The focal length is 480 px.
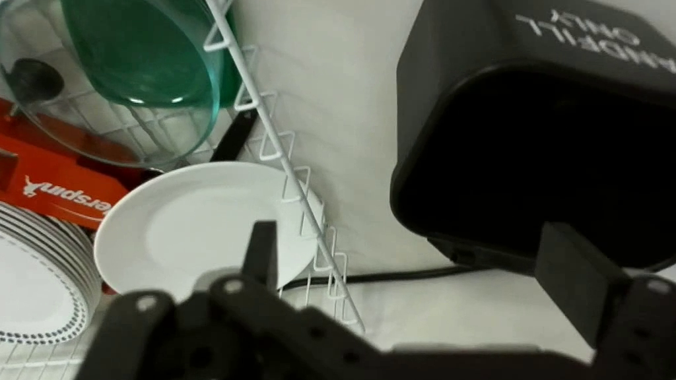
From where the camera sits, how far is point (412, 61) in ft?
1.078

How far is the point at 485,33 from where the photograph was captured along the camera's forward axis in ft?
0.811

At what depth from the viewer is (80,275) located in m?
0.503

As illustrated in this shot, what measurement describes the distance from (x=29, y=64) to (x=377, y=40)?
27.3cm

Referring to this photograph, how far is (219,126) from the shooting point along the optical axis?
0.451 meters

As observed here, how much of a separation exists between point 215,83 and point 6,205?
27.6 centimetres

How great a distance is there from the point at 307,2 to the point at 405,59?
86 millimetres

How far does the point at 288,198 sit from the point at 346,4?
19.4 cm

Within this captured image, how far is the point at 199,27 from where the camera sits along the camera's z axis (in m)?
0.309

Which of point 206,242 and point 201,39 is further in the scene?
point 206,242

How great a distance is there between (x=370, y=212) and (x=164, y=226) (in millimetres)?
214

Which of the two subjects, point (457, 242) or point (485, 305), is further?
point (485, 305)

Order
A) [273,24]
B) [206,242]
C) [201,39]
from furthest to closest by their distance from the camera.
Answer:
1. [206,242]
2. [273,24]
3. [201,39]

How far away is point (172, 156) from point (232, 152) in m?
0.061

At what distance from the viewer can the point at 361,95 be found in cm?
42.3

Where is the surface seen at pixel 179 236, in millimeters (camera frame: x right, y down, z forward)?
(-165, 48, 497)

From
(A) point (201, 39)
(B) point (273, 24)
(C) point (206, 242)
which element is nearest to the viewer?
(A) point (201, 39)

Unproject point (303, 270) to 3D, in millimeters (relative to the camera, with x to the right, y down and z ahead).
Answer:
(-40, 93, 559)

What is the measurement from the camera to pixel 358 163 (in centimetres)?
47.8

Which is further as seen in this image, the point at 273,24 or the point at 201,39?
the point at 273,24

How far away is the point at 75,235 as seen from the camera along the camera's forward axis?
0.499 metres

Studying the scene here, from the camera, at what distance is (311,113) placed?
1.440ft

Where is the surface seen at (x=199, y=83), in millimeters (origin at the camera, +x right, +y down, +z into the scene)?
(-116, -89, 398)
